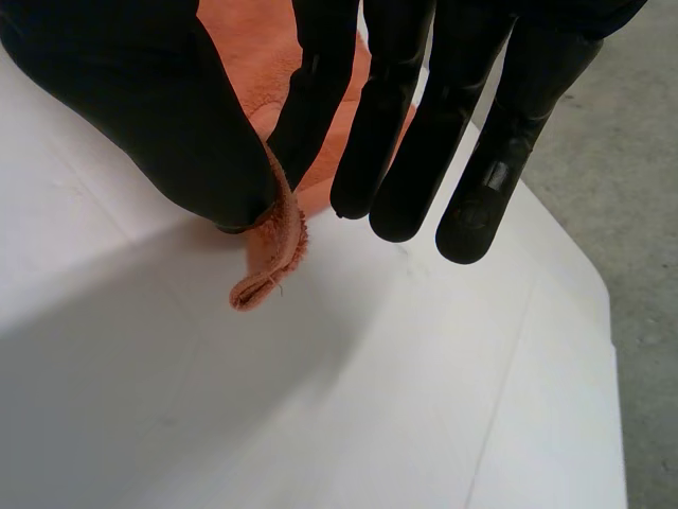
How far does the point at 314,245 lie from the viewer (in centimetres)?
23.0

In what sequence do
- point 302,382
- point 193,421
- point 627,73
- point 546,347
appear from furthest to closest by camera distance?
1. point 627,73
2. point 546,347
3. point 302,382
4. point 193,421

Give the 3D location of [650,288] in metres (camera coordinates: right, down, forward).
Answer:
(0.431, 0.052, 0.564)

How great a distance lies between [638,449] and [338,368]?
0.72 metres

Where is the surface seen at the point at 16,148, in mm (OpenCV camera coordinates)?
(-122, -39, 158)

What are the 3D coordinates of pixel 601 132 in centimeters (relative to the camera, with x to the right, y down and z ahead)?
(33.8, -15.1, 52.6)

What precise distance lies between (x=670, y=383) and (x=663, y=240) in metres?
0.22

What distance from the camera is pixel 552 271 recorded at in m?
0.45

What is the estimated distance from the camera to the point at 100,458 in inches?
4.85

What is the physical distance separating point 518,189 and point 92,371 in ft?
1.77

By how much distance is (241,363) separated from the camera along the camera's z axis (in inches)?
6.58

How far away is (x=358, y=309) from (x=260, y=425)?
0.283 ft

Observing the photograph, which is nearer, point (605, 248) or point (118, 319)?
point (118, 319)

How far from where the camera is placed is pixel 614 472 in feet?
0.98

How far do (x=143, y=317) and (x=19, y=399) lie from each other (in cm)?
4.3

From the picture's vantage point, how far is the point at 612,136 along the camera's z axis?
1.713 feet

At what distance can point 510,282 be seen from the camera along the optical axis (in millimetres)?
360

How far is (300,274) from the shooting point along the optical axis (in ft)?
0.69

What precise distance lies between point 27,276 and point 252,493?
0.347 ft

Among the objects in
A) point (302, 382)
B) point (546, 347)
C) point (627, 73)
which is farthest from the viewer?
point (627, 73)

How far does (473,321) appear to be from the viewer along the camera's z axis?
0.29 meters

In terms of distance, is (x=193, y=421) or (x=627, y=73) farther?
(x=627, y=73)

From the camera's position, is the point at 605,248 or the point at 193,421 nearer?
the point at 193,421
